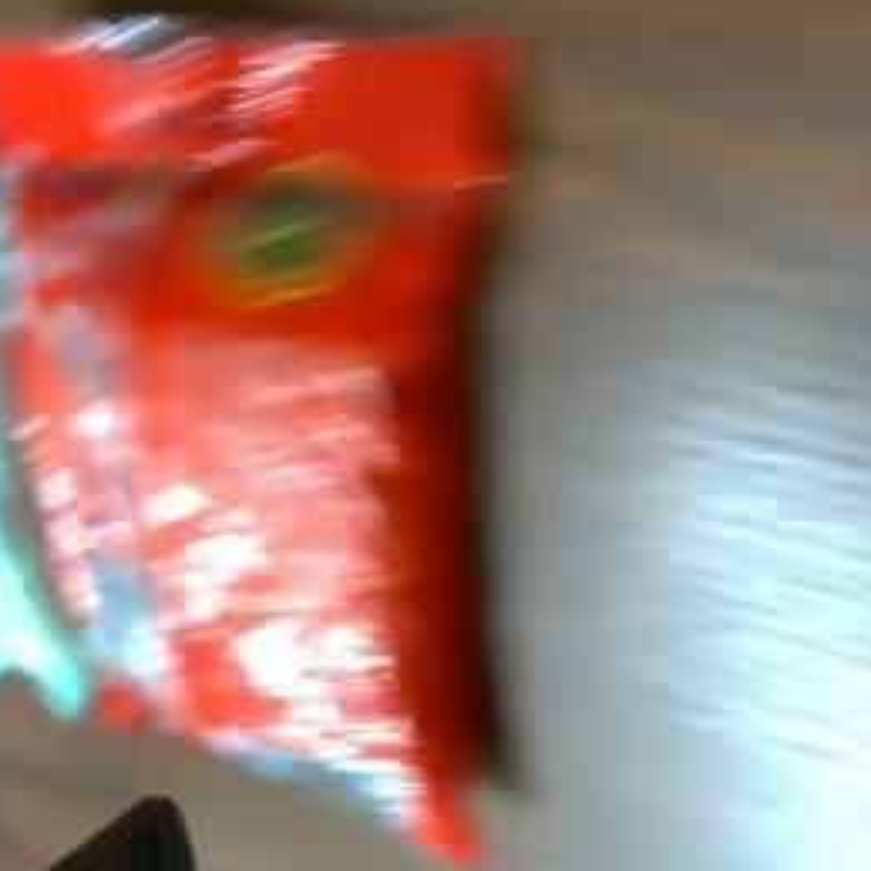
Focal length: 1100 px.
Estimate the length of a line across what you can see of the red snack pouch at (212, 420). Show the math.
Physical size ≈ 14.2 cm
Edges: (202, 742), (226, 30)
Size in the image = √((226 − 202)² + (742 − 30)²) = 712 px
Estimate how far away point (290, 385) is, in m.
0.188
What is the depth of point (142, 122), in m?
0.205
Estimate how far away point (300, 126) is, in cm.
19.3
